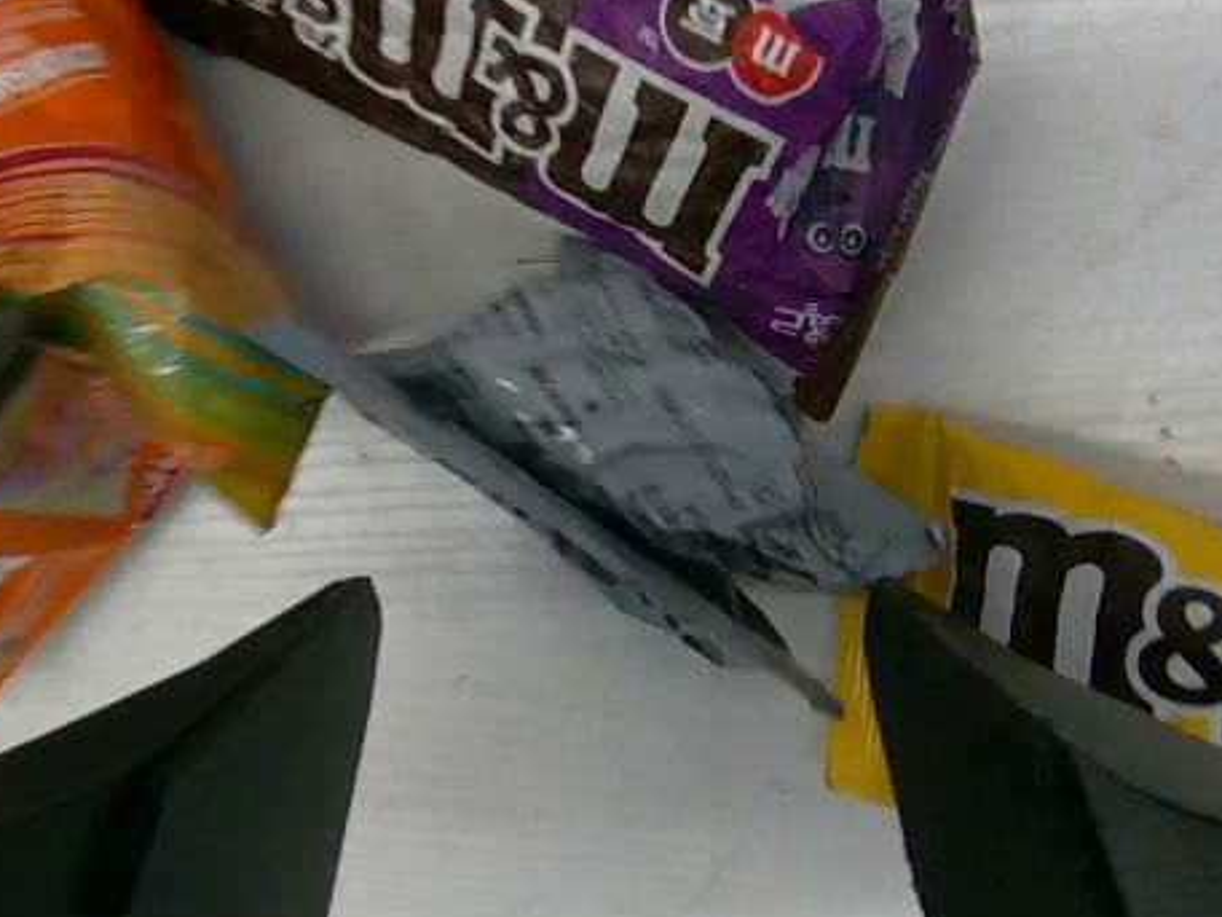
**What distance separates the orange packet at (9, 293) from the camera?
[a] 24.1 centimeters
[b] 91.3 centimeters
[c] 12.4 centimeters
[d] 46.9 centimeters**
[c]

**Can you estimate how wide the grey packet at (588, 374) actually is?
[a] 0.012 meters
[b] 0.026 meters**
[b]

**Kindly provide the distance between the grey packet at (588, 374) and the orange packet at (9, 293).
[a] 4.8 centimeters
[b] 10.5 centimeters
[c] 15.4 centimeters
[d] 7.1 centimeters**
[d]

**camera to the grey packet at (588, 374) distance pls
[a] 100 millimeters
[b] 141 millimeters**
[b]

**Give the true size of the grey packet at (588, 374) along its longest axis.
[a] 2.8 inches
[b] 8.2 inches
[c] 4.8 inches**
[a]

